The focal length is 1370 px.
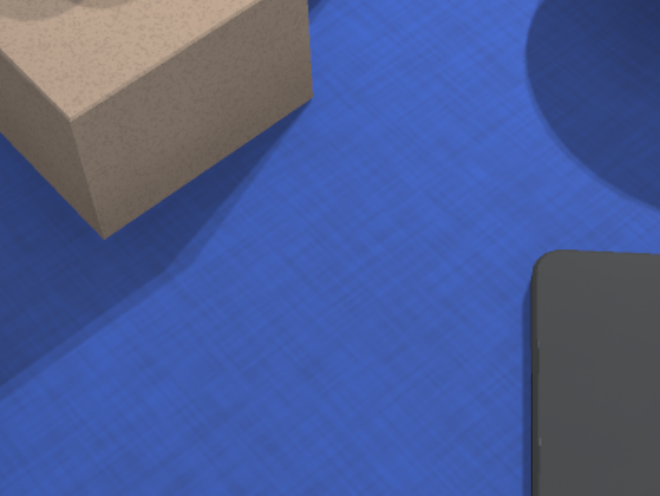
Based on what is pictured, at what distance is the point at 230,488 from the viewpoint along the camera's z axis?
41.6 centimetres

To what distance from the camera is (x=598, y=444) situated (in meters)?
0.412

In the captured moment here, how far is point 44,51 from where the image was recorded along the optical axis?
43.3 centimetres

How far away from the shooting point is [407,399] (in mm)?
432

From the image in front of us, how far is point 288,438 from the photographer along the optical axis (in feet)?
1.396

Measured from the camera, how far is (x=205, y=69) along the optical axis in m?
0.447

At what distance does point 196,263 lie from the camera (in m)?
0.464

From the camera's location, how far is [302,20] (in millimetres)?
467

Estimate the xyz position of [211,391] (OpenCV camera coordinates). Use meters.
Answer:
(-0.038, 0.046, 0.436)

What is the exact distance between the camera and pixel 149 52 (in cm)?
43.2
